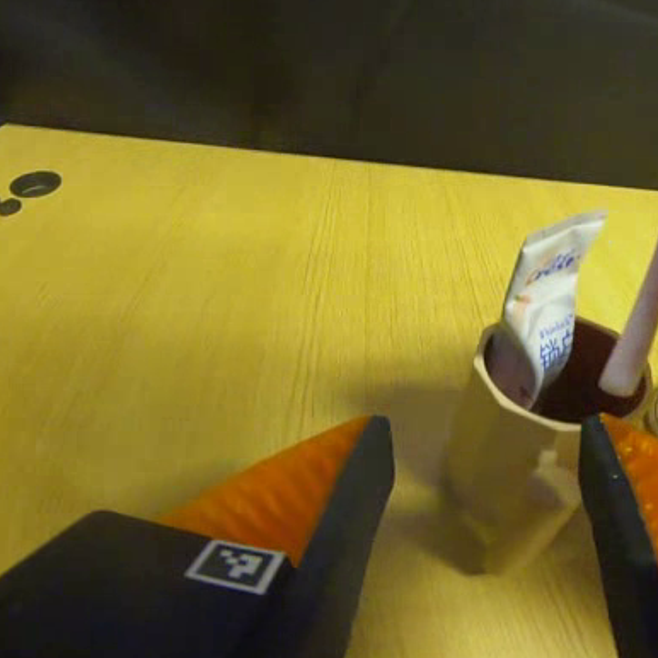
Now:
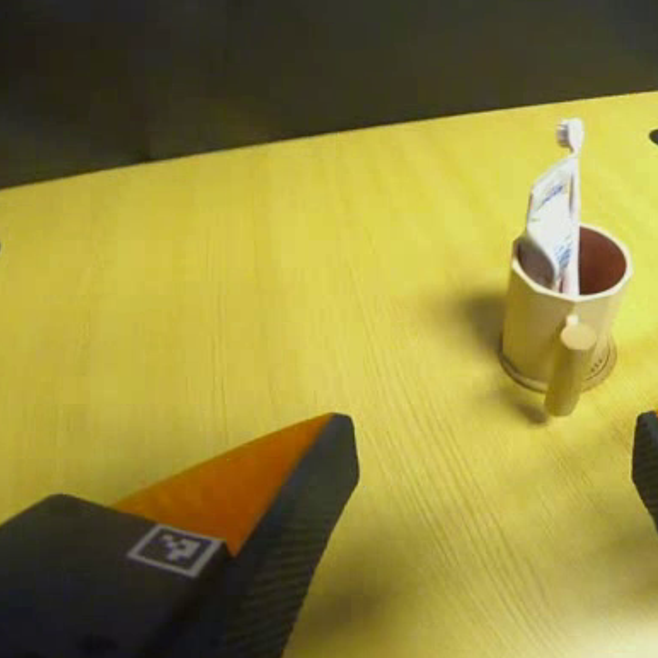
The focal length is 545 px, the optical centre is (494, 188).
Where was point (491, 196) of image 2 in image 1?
[635, 260]
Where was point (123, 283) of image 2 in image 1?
[197, 257]
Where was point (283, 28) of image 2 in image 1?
[459, 35]
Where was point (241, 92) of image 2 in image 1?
[389, 94]
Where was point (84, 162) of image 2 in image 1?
[183, 125]
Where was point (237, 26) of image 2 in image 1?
[413, 19]
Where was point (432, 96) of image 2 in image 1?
[580, 149]
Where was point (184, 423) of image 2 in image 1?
[237, 437]
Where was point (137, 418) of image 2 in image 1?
[170, 415]
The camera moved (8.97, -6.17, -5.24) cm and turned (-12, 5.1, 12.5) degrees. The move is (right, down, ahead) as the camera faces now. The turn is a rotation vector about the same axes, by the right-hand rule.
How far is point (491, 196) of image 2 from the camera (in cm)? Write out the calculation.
In image 1: (635, 260)
Lens distortion: too large to triangulate
Depth ≈ 54.2 cm
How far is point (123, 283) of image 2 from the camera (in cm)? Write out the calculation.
In image 1: (197, 257)
Lens distortion: too large to triangulate
Depth ≈ 39.3 cm
